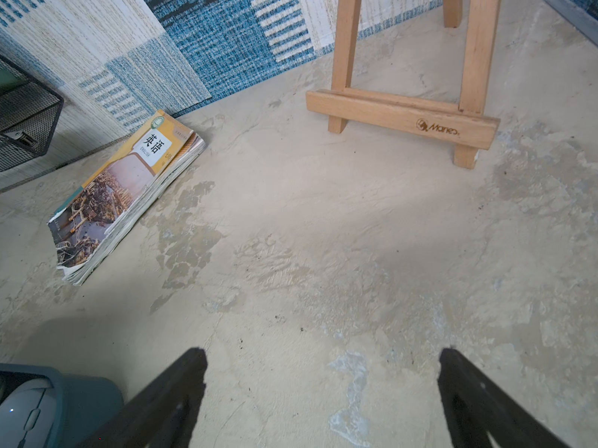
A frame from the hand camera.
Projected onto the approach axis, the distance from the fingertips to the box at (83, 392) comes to 7.5 centimeters.
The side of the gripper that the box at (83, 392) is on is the left.
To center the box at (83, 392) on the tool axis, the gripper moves 21.7 centimeters to the left and 14.3 centimeters down.
